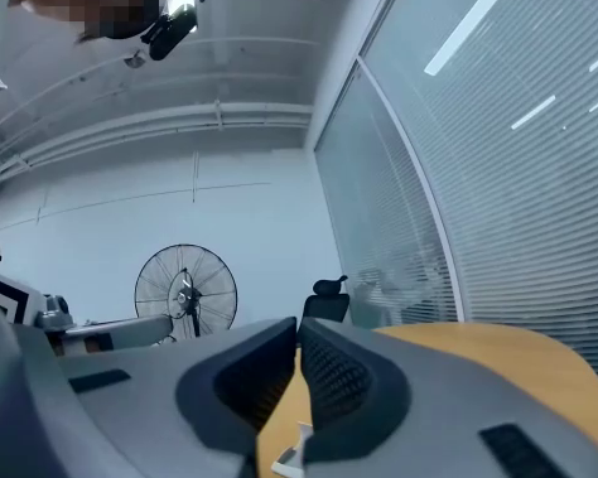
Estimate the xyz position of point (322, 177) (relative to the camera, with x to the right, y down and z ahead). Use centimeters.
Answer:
(24.3, -64.2, 189.3)

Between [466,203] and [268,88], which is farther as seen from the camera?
[268,88]

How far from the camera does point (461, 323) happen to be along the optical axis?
61.7 centimetres

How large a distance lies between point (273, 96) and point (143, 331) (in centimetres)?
286.0

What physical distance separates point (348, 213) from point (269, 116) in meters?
1.40

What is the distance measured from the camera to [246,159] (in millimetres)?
2088

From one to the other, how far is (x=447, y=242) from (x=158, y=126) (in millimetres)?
2547

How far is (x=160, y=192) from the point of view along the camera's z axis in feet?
5.93

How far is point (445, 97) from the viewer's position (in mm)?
541

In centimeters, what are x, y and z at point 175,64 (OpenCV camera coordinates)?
(-156.4, -212.8, 155.9)

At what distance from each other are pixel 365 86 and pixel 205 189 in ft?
5.91

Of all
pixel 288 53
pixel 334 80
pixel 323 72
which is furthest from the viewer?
pixel 288 53

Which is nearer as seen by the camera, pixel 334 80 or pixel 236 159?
pixel 334 80

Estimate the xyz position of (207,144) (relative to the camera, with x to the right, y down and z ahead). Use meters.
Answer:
(-1.148, -1.158, 2.058)

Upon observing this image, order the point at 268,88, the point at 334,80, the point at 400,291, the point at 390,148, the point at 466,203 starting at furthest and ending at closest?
the point at 268,88, the point at 334,80, the point at 400,291, the point at 390,148, the point at 466,203

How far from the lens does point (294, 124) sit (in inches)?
77.03

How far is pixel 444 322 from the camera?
0.69 meters

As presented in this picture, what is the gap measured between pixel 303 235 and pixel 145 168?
205.7 centimetres

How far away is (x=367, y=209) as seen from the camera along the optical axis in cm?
125.8

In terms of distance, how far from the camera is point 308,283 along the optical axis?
71.30 inches

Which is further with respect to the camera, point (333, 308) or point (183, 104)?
point (183, 104)

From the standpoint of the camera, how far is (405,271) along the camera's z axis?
99.2cm

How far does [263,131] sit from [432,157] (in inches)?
84.86
